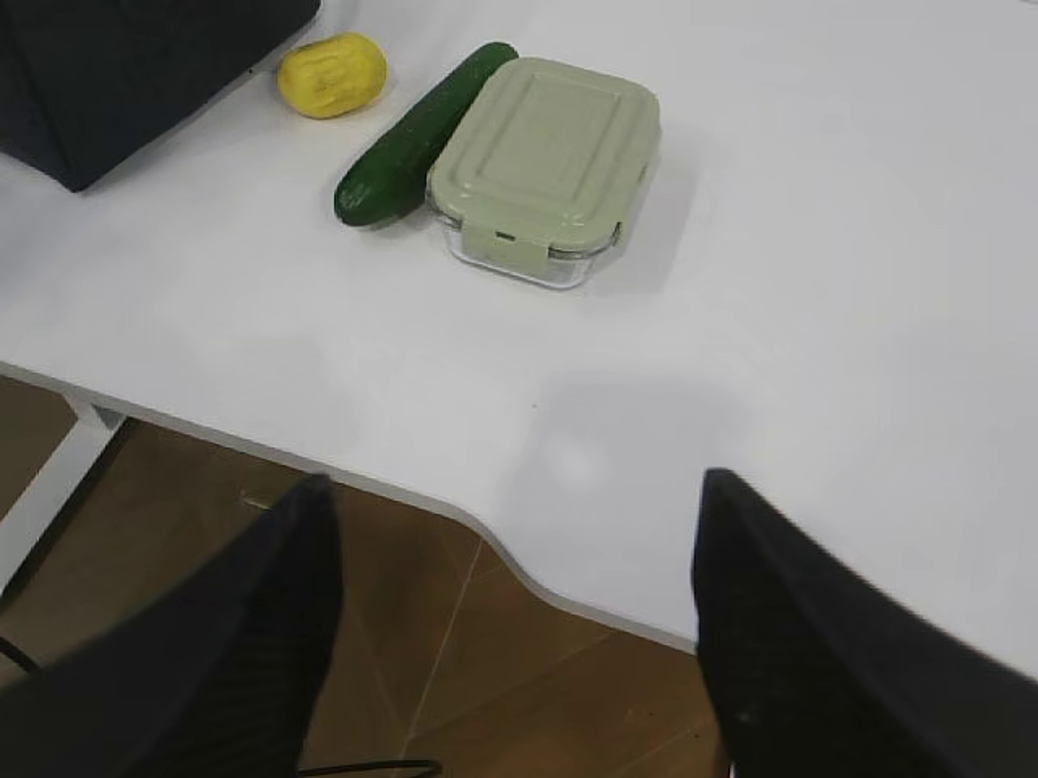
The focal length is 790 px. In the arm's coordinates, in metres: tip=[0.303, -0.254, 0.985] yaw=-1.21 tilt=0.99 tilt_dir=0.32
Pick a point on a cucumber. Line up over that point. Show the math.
Cucumber: pixel (383, 185)
Spot straight below the gripper: (472, 735)
Offset right in the picture ≈ -0.054 m
Offset up in the picture ≈ 0.273 m
Picture right, in the arm's axes = (cos(yaw), sin(yaw)) = (cos(-1.21), sin(-1.21)) = (0.353, -0.936)
Picture up, in the arm's axes = (-sin(yaw), cos(yaw)) = (0.936, 0.353)
Move = offset right × picture right + offset up × picture up = -0.054 × (0.353, -0.936) + 0.273 × (0.936, 0.353) = (0.236, 0.147) m
Goal = tip + move = (0.303, -0.254) + (0.236, 0.147) = (0.539, -0.107) m
Distance to move = √(0.236² + 0.147²) = 0.278 m
Lined up to begin with (within 0.02 m)? 0.278 ≥ 0.02, so no
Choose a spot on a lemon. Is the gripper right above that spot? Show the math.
Lemon: pixel (330, 76)
Spot straight below the gripper: (472, 735)
Offset right in the picture ≈ -0.094 m
Offset up in the picture ≈ 0.368 m
Picture right, in the arm's axes = (cos(yaw), sin(yaw)) = (cos(-1.21), sin(-1.21)) = (0.353, -0.936)
Picture up, in the arm's axes = (-sin(yaw), cos(yaw)) = (0.936, 0.353)
Move = offset right × picture right + offset up × picture up = -0.094 × (0.353, -0.936) + 0.368 × (0.936, 0.353) = (0.311, 0.218) m
Goal = tip + move = (0.303, -0.254) + (0.311, 0.218) = (0.614, -0.036) m
Distance to move = √(0.311² + 0.218²) = 0.380 m
Lined up (within 0.02 m)? 0.380 ≥ 0.02, so no
